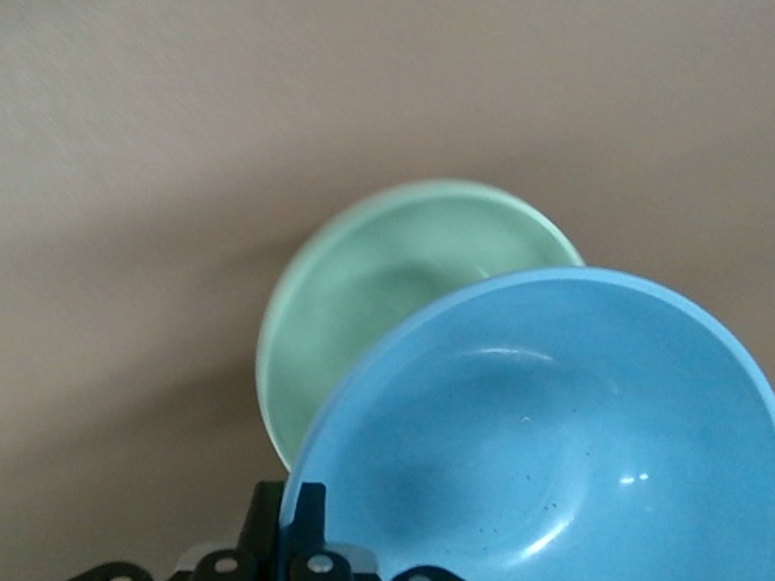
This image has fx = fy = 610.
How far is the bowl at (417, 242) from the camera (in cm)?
22.9
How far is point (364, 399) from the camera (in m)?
0.156
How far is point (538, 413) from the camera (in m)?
0.170
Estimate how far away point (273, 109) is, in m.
0.244
